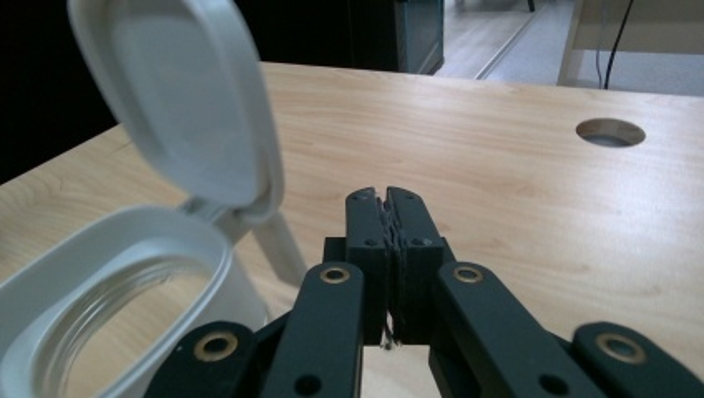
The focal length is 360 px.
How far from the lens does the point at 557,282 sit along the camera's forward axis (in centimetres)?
20.3

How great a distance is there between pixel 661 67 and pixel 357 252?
203.9 cm

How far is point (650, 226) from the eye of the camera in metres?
0.224

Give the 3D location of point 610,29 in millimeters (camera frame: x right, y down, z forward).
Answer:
(809, -531, 1120)

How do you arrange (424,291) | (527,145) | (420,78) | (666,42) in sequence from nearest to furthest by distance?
(424,291) → (527,145) → (420,78) → (666,42)

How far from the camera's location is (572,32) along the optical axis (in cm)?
120.7

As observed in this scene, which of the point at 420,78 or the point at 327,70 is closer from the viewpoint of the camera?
the point at 420,78

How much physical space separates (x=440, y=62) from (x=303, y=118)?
72.36 inches

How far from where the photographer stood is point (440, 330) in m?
0.076

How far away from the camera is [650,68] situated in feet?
5.022

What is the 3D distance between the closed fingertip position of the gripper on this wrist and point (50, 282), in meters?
0.129

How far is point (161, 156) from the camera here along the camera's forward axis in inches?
6.26

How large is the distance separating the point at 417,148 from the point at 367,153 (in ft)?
0.150

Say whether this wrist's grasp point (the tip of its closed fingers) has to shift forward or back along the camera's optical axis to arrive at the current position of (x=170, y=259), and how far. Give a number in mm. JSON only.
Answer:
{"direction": "forward", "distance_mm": 38}

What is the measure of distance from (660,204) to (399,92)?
275 mm

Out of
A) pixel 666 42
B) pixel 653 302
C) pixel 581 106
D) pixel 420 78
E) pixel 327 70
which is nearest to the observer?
pixel 653 302

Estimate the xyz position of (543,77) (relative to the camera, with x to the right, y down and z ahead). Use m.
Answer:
(0.959, -0.607, 1.789)

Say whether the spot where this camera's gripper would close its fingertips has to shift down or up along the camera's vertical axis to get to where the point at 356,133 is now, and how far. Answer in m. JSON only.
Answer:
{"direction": "up", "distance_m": 0.073}

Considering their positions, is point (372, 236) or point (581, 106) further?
point (581, 106)

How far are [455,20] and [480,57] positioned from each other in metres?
0.827

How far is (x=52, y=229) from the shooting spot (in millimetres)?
319

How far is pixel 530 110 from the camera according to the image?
0.353 m

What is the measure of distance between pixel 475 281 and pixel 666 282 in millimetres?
195

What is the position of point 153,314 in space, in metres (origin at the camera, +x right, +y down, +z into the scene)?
(-0.126, 0.074, 0.229)

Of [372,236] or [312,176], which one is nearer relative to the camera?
[372,236]

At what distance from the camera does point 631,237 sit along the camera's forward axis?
0.219m

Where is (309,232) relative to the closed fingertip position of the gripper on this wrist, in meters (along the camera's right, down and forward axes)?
(-0.039, 0.019, 0.153)
